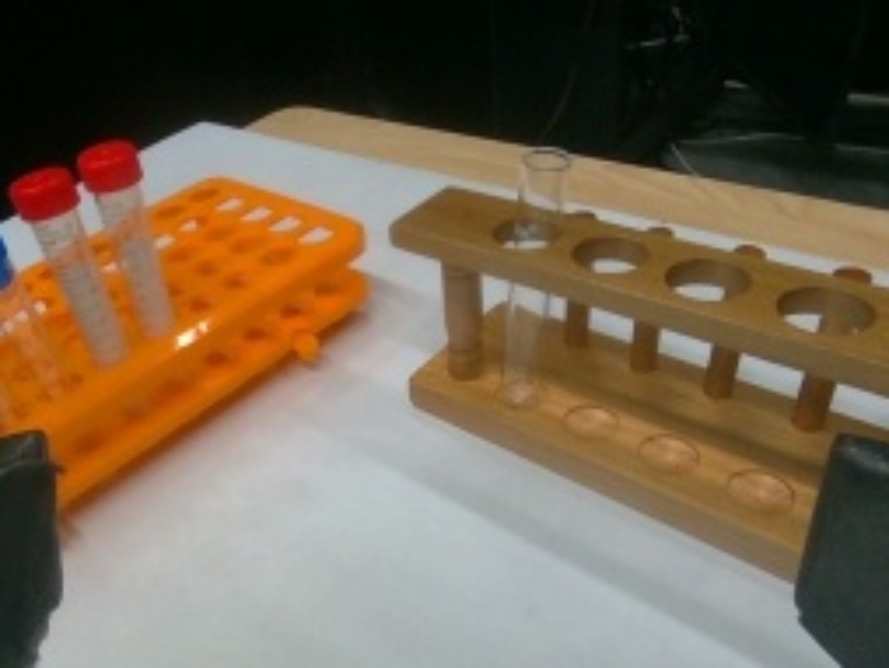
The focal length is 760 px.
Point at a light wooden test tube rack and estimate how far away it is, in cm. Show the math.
Location: (698, 445)
Endpoints: (705, 539), (767, 258)
Apparent size = sqrt((767 - 705)^2 + (539 - 258)^2) = 288 px
Real size ≈ 9.0 cm
Depth = focal length * real size / apparent size = 760 * 9.0 / 288 = 23.8 cm
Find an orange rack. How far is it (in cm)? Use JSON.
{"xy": [260, 253], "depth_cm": 34.5}
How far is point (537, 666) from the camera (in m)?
0.226
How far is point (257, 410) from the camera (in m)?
0.338
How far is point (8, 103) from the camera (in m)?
1.077
